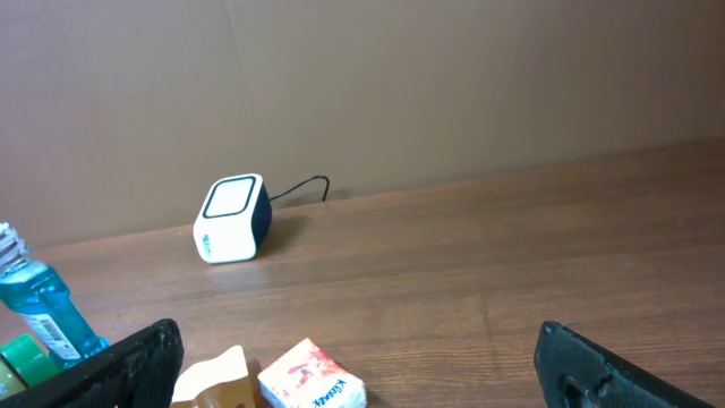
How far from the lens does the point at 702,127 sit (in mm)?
559

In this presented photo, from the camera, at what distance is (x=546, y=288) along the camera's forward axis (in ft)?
1.16

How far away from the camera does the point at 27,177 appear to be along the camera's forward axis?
26.67 inches

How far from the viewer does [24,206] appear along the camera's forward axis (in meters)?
0.70

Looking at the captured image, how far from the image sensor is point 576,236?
1.366 ft

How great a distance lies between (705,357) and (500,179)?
14.02 inches

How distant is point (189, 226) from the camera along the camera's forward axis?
67.8 centimetres

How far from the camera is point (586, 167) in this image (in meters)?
0.56

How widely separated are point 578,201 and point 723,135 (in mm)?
301

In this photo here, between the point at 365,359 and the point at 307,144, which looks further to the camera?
the point at 307,144

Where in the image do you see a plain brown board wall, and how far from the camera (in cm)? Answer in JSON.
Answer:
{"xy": [454, 78], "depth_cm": 55.4}

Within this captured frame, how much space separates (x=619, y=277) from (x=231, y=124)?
0.56 metres

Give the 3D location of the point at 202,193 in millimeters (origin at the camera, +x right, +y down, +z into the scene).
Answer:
(-285, -18, 668)

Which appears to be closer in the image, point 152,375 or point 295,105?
point 152,375

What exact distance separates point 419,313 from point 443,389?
0.283 ft

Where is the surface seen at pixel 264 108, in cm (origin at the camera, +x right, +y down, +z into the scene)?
(-15.2, -15.3, 59.3)

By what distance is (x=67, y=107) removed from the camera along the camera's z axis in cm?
61.4

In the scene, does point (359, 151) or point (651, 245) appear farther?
point (359, 151)
